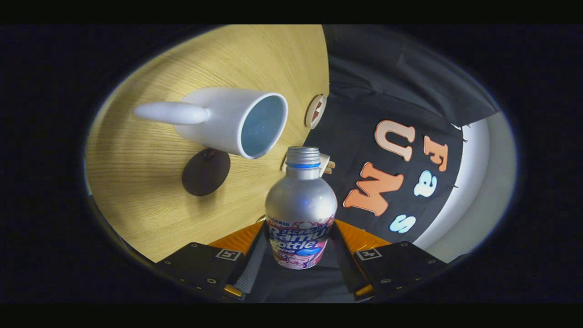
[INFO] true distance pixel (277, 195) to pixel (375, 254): 8.9 cm
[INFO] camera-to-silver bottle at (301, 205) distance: 10.5 cm
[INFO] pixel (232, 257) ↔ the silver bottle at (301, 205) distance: 6.5 cm
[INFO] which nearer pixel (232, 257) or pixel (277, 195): Pixel (232, 257)
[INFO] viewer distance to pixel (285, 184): 11.6 cm
